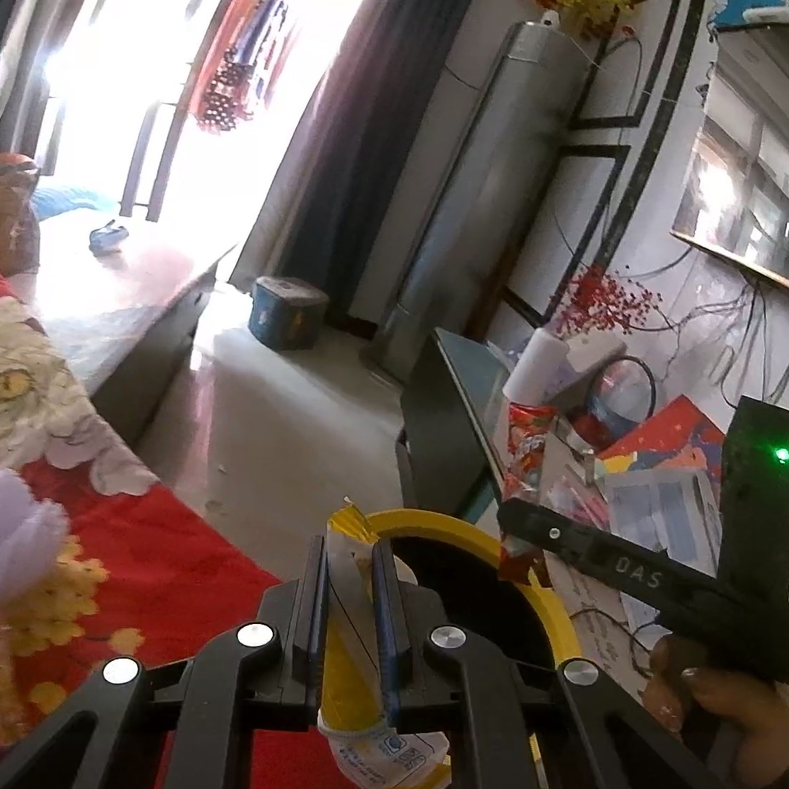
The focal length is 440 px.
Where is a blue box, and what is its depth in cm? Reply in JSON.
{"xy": [287, 320], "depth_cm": 171.9}
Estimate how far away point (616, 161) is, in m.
1.070
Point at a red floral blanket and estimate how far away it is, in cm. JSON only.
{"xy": [156, 546], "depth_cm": 22.9}
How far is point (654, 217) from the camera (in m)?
0.898
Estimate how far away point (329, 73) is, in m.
1.347
